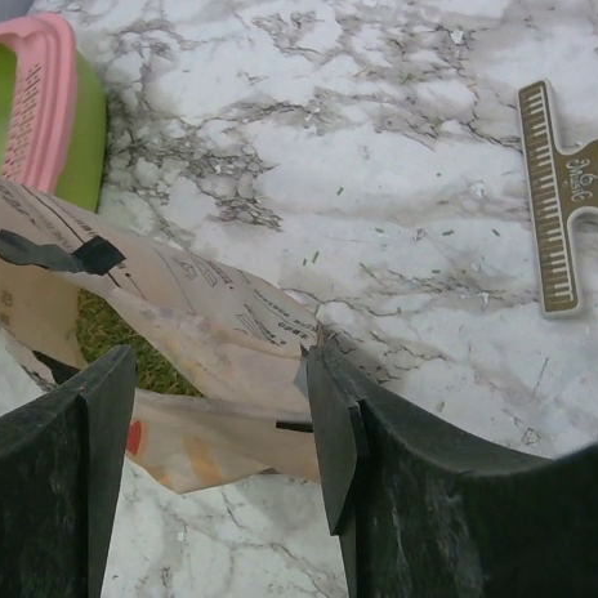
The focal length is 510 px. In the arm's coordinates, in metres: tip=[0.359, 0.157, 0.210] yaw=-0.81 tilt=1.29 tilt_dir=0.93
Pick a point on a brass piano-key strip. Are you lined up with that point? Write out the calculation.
Brass piano-key strip: pixel (570, 184)
Spot straight below the gripper: (267, 371)
Offset right in the image ≈ 0.121 m
Offset up in the image ≈ 0.118 m
Image right, in the arm's axes = (cos(yaw), sin(yaw)) = (cos(-0.81), sin(-0.81)) = (0.689, -0.724)
Image up, in the arm's axes = (-sin(yaw), cos(yaw)) = (0.724, 0.689)
Move = offset right × image right + offset up × image up = 0.121 × (0.689, -0.724) + 0.118 × (0.724, 0.689) = (0.169, -0.006) m
Target = tip + move = (0.359, 0.157) + (0.169, -0.006) = (0.528, 0.151) m
Length of the move = √(0.169² + (-0.006)²) = 0.169 m
Lined up (within 0.02 m)? 0.169 ≥ 0.02, so no
